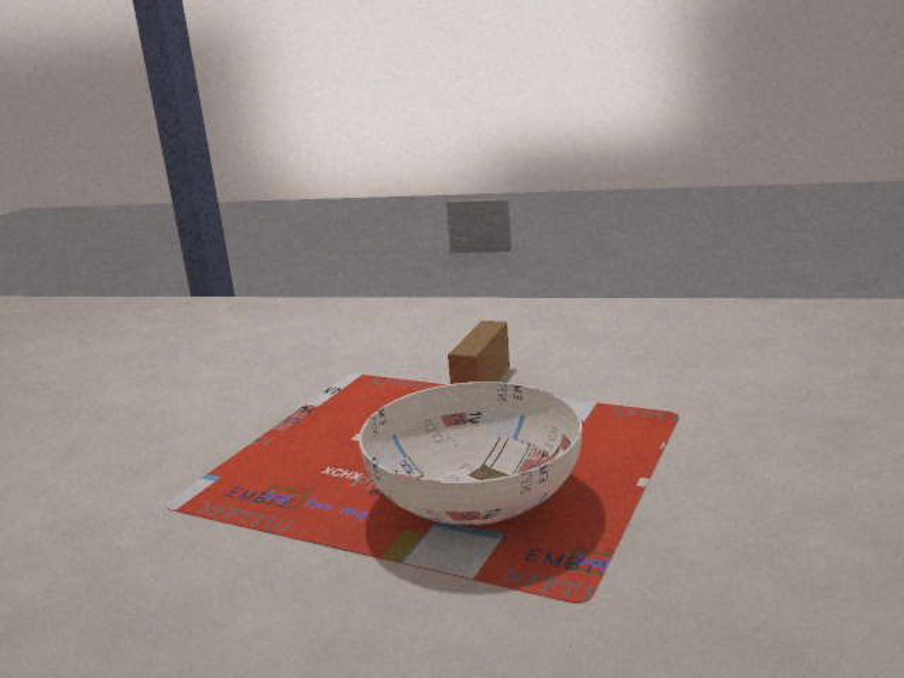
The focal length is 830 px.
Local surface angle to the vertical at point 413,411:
12°
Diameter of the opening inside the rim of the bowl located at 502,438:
16.6 cm
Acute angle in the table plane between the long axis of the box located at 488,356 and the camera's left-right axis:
69°
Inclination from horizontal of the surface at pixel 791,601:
0°
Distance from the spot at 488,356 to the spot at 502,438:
14.6 cm
